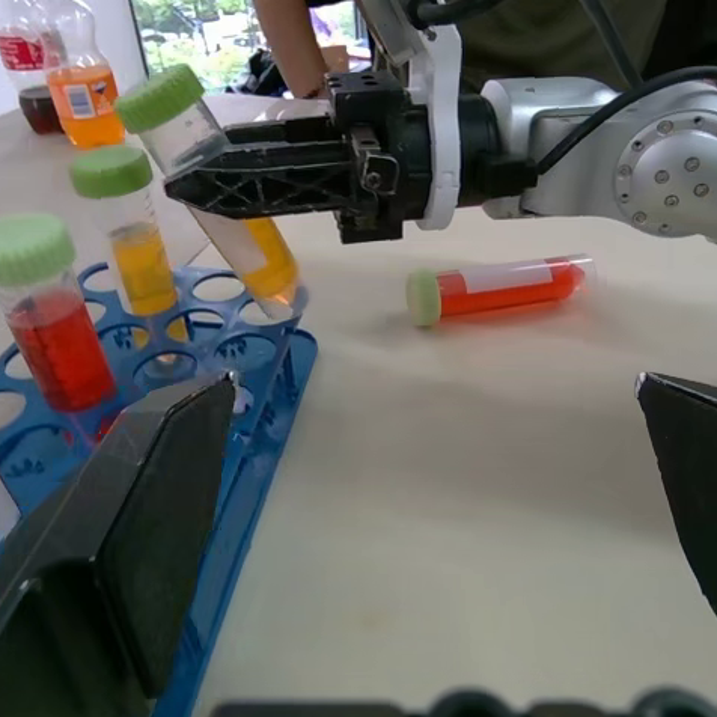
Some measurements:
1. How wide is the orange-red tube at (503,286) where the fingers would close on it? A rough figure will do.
approx. 28 millimetres
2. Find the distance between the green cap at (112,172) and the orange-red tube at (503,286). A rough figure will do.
approx. 219 millimetres
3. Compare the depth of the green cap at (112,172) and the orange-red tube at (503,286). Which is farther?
the orange-red tube
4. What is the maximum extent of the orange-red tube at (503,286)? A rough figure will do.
approx. 113 millimetres
